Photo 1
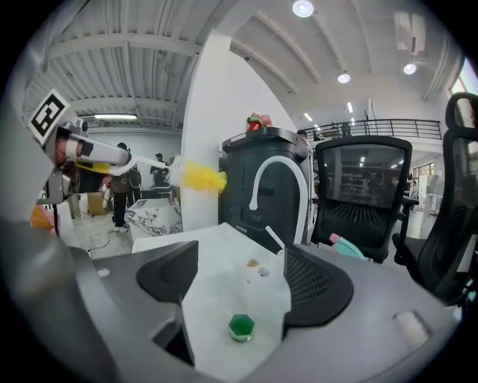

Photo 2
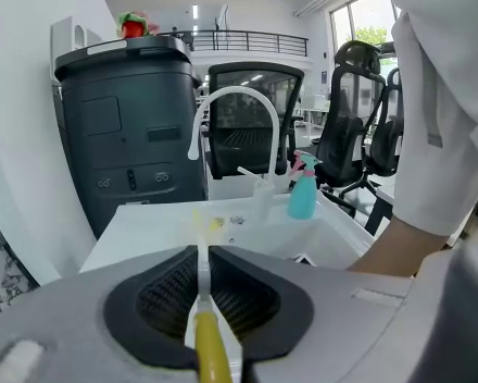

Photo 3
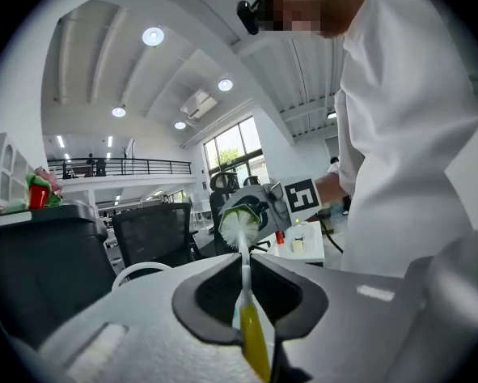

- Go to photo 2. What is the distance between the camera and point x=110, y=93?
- around 0.35 metres
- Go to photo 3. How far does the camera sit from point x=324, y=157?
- around 3.58 metres
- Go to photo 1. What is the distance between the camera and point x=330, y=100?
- around 3.40 metres
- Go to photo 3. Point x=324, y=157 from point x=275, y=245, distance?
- around 4.07 metres
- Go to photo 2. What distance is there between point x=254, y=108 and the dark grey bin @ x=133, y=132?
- around 0.60 metres
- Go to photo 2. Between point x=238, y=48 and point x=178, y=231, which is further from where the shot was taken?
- point x=238, y=48
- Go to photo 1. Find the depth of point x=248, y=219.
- around 0.65 metres
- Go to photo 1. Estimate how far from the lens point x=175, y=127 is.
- around 3.06 metres
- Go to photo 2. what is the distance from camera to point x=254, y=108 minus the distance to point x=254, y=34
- around -3.26 metres
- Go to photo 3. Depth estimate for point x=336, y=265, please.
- around 1.17 metres
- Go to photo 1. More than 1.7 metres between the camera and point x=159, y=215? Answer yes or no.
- no
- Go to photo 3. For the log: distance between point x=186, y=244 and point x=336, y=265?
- around 1.77 metres
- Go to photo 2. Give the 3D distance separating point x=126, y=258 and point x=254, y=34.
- around 6.52 metres
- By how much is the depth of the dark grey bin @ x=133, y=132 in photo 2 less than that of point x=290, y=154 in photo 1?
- 0.08 metres
